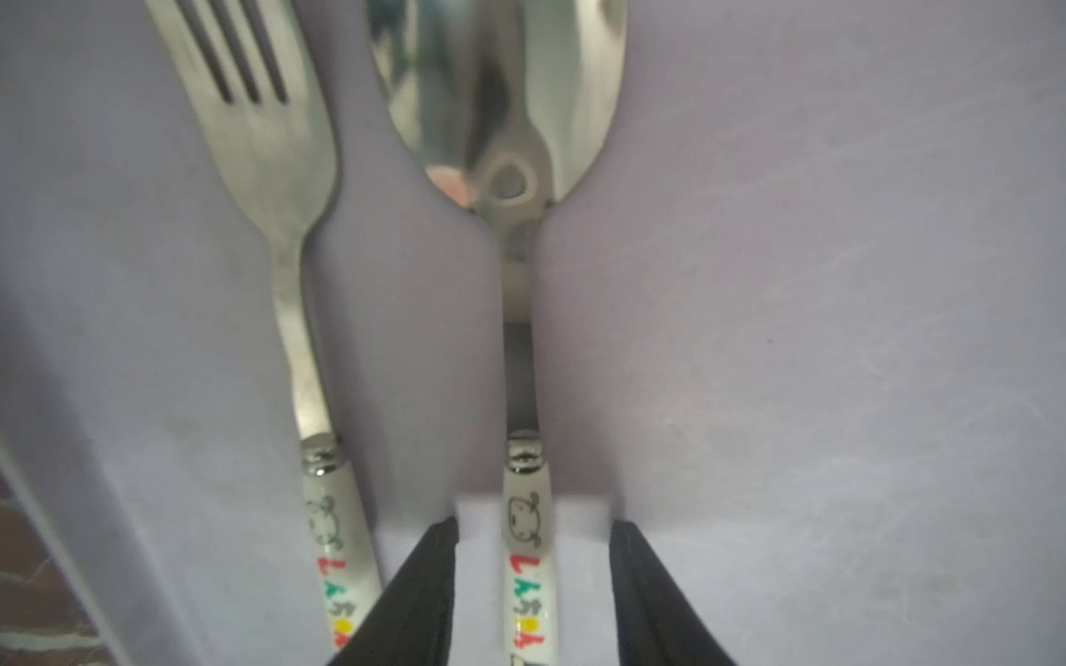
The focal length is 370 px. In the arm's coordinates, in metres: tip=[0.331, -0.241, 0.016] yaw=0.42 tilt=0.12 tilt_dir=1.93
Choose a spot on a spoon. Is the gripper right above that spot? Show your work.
Spoon: pixel (520, 356)
Going straight down, the gripper lands at: (531, 542)
Error right in the image: about -0.003 m
Error up in the image: about 0.048 m
Image right, in the arm's axes = (cos(yaw), sin(yaw)) = (cos(0.42), sin(0.42)) = (0.913, 0.408)
Image up, in the arm's axes = (-sin(yaw), cos(yaw)) = (-0.408, 0.913)
Move = error right * image right + error up * image up = -0.003 * (0.913, 0.408) + 0.048 * (-0.408, 0.913) = (-0.022, 0.043) m
Goal = tip + move = (0.331, -0.241) + (-0.022, 0.043) = (0.309, -0.198) m
Distance to move = sqrt((-0.022)^2 + 0.043^2) = 0.048 m
Lined up (within 0.02 m)? 0.048 >= 0.02, so no
